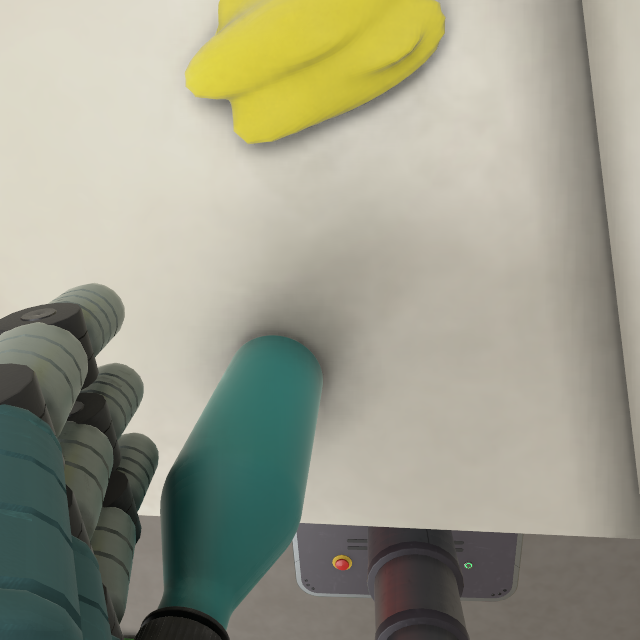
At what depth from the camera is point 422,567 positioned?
2.651ft

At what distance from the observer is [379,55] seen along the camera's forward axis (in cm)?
24.2

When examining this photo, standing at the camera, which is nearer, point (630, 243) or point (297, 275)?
point (630, 243)

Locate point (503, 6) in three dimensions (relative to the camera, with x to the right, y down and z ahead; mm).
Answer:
(94, -161, 246)

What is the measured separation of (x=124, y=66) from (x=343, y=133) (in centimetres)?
13.4

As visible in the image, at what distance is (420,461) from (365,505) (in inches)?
2.32

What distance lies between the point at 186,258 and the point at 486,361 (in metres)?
0.209

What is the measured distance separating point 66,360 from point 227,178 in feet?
0.603

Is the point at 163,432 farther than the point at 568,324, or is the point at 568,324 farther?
the point at 163,432

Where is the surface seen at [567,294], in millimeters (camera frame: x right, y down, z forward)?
(152, -16, 294)

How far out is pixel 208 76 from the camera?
255mm

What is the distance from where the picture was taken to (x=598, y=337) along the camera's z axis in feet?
0.987

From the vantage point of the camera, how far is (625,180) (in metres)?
0.238

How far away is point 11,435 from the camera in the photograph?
9.4 cm

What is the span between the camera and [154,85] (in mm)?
281

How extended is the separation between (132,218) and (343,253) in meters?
0.139

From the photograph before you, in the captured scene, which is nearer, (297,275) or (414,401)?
(297,275)

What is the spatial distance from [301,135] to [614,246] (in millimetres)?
189

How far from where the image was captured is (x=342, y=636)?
1671mm

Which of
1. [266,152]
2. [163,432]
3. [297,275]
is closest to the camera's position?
[266,152]

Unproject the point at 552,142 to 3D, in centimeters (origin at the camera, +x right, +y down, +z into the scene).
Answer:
(12.9, -9.8, 26.5)

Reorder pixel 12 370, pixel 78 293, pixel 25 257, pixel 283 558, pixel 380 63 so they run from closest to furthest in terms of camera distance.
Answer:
1. pixel 12 370
2. pixel 78 293
3. pixel 380 63
4. pixel 25 257
5. pixel 283 558

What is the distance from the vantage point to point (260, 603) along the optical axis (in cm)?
166.4
